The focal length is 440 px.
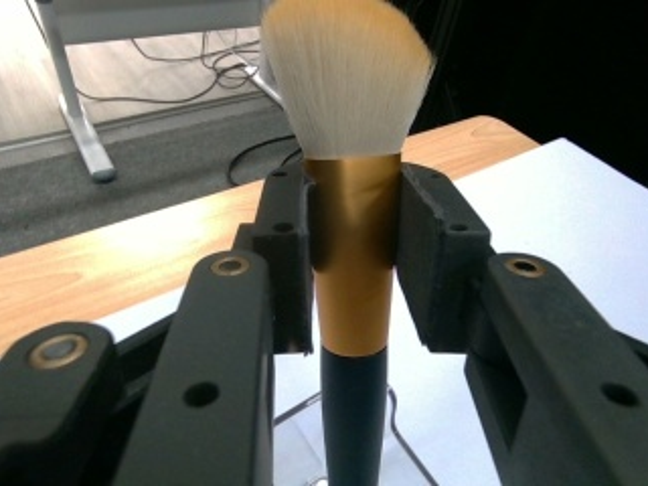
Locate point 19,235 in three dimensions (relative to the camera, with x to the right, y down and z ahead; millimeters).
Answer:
(-796, -19, 1147)

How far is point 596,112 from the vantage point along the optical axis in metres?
0.99

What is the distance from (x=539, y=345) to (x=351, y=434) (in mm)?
72

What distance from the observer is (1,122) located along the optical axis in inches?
58.40

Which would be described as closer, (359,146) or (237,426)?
(237,426)

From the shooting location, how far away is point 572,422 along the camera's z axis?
53 millimetres

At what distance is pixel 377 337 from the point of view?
10.9 centimetres

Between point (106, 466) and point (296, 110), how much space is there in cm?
7.7

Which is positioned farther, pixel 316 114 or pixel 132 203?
pixel 132 203

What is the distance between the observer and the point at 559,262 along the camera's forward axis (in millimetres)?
352

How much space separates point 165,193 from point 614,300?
1248mm

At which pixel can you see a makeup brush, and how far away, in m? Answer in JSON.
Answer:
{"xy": [351, 244], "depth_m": 0.105}

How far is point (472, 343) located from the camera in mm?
87

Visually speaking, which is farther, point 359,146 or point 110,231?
point 110,231

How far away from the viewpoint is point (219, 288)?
0.07 meters

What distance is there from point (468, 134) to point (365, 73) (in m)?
0.47

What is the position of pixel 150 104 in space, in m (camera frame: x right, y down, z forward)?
(-0.666, -0.535, 1.694)

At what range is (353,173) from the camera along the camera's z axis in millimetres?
102
